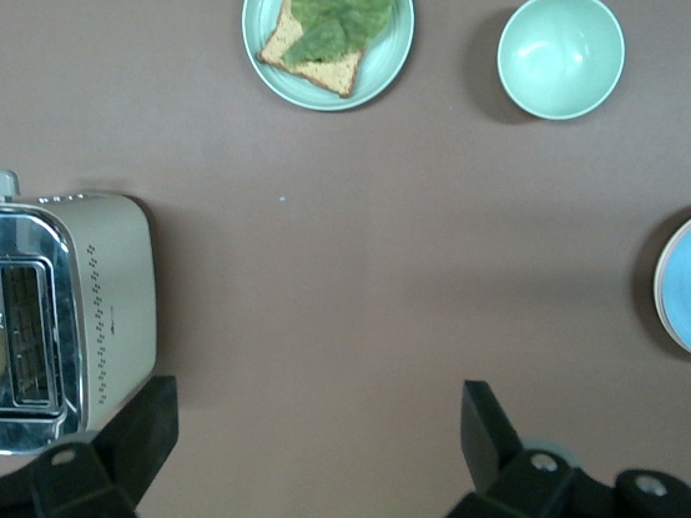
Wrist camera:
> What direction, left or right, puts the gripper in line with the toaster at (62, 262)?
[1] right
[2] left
[2]
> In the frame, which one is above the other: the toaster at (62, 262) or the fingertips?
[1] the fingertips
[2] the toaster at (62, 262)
[2]
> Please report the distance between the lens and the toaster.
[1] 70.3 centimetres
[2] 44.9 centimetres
[2]
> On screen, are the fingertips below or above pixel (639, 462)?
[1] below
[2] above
[2]
